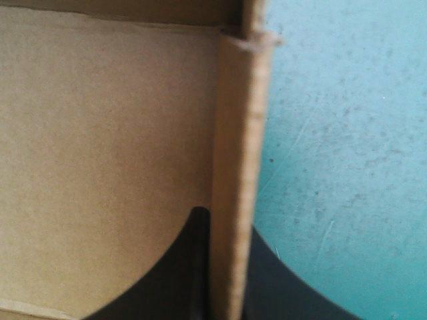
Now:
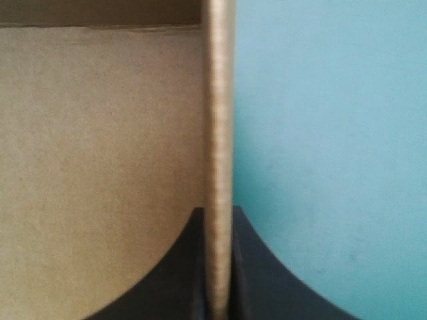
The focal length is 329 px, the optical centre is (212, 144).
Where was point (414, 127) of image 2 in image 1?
out of view
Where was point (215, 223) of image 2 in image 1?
moved
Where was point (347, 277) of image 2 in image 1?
out of view
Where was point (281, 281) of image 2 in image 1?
on the gripper
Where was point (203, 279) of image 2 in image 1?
on the gripper
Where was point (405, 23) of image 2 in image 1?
out of view
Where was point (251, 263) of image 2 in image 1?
on the gripper
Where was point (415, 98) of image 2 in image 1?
out of view
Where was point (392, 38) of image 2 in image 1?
out of view
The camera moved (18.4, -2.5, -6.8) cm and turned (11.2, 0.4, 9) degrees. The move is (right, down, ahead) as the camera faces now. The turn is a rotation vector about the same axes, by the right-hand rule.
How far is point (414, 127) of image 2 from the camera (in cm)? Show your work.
Match in image 1: out of view, so can't triangulate
Depth by eye ≈ 23.6 cm
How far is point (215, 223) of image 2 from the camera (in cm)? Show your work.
Match in image 1: it moved, so can't triangulate
Depth by eye ≈ 7.5 cm
